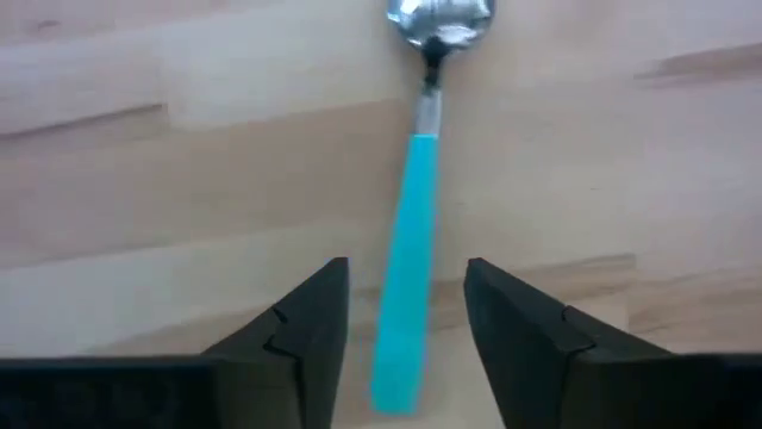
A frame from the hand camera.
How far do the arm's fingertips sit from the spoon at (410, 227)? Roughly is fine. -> About 4 centimeters straight-line.
